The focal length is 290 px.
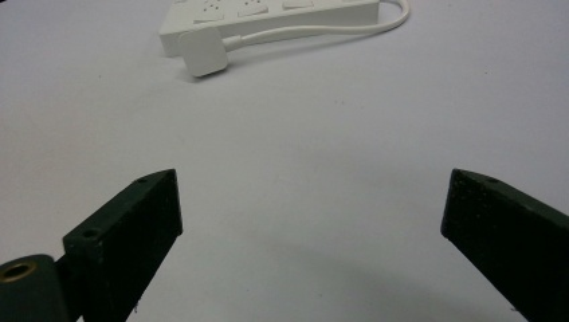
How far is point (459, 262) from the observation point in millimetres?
128

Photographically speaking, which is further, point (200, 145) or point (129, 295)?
point (200, 145)

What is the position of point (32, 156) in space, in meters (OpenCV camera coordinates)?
(-0.183, -0.003, 0.211)

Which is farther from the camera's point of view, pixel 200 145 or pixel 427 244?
pixel 200 145

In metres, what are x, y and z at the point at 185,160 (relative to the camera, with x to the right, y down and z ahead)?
(-0.064, 0.000, 0.191)

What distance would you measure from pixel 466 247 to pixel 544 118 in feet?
0.505

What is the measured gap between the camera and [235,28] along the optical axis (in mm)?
278

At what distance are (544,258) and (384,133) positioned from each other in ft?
0.424

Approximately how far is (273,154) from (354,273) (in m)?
0.086

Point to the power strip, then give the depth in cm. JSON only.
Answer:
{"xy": [269, 15], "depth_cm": 27.6}

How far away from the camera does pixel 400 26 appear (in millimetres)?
284

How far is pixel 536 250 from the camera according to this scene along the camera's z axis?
6.6 centimetres

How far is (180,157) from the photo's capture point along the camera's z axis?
0.193m

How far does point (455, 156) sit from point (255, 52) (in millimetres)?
196

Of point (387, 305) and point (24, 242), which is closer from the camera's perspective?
point (387, 305)

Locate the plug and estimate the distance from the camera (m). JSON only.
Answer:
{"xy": [205, 52], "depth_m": 0.248}

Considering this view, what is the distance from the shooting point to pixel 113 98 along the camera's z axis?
253mm

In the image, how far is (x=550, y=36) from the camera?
9.55 inches

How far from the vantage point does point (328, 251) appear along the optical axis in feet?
0.454
